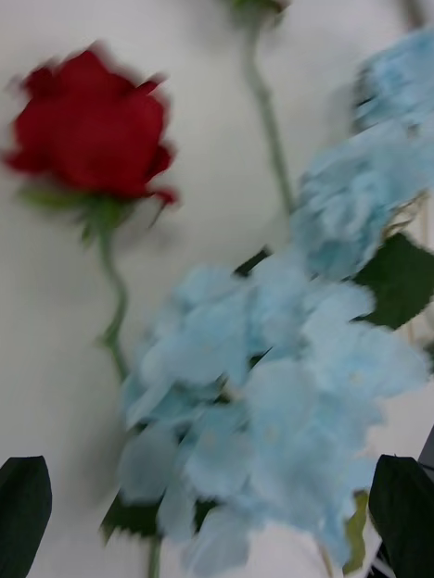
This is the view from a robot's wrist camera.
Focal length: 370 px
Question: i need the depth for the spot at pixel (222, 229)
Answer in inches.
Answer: 10.8

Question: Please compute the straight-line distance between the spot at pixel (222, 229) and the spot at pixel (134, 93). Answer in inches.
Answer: 5.1

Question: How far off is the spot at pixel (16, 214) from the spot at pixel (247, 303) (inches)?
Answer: 5.3

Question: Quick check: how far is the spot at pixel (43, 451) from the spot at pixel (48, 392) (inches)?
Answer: 1.2

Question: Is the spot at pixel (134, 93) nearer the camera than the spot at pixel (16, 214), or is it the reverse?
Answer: spot at pixel (134, 93)

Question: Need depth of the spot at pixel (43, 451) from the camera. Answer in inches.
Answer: 7.5

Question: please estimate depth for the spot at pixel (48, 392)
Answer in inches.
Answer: 7.7

